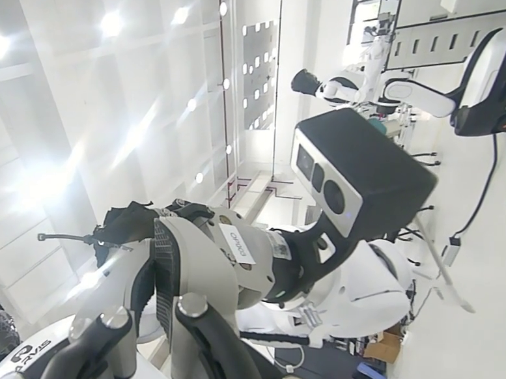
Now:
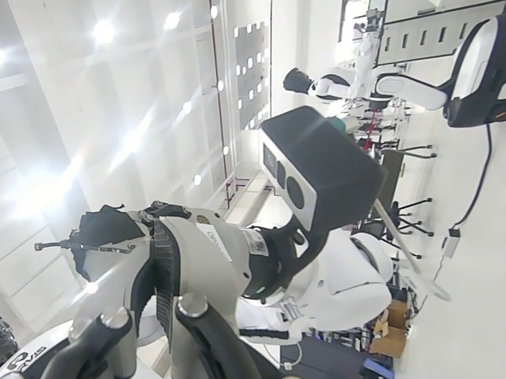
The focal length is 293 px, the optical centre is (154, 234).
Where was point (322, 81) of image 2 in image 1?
[330, 84]
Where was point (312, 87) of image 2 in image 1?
[320, 89]
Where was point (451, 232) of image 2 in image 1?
[452, 240]
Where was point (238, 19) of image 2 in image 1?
[246, 17]
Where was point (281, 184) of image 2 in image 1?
[316, 187]
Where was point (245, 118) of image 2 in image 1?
[250, 118]
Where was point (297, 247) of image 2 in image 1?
[321, 252]
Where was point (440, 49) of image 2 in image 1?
[450, 56]
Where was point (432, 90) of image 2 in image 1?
[440, 97]
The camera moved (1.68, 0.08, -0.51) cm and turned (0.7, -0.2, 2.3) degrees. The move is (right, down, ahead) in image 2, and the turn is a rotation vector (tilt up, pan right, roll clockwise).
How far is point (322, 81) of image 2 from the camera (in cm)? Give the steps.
In image 1: (330, 84)
Lens distortion: small
With the camera's turn undone = (330, 84) rotated by (-0.7, 0.2, -2.3) degrees = (324, 81)
Disparity in x = 324 - 322 = 2 px, too small to triangulate
Depth by eye ≈ 232.0 cm
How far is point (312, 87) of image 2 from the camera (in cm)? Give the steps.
In image 1: (320, 89)
Lens distortion: small
With the camera's turn undone = (320, 89) rotated by (-0.7, 0.2, -2.3) degrees = (314, 87)
Disparity in x = 314 - 312 = 2 px, too small to triangulate
Depth by eye ≈ 243.5 cm
